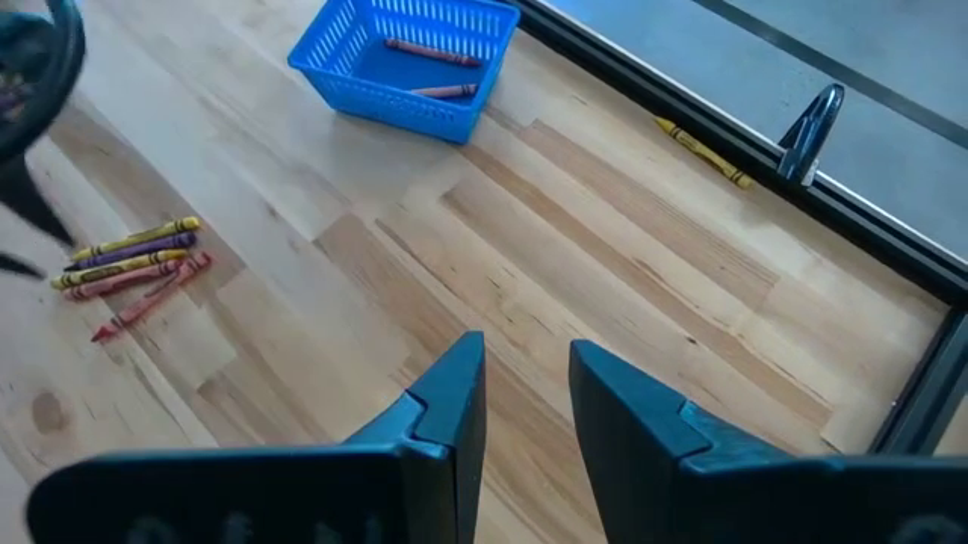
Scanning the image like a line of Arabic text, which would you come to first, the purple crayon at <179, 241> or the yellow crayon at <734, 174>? the yellow crayon
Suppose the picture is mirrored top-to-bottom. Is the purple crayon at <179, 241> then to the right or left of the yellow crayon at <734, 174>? left
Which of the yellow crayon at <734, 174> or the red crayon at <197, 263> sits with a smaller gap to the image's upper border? the yellow crayon
